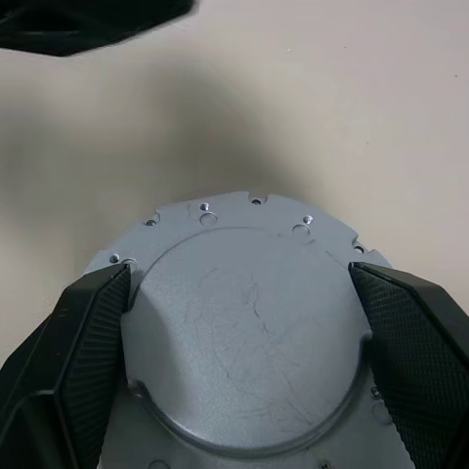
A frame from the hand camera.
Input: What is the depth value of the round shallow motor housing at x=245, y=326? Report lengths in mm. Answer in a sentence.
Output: Along the camera's viewing axis, the round shallow motor housing at x=245, y=326 is 86 millimetres out.
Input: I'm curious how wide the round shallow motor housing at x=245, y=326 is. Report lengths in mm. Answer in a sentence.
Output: The physical width of the round shallow motor housing at x=245, y=326 comes out to 52 millimetres.
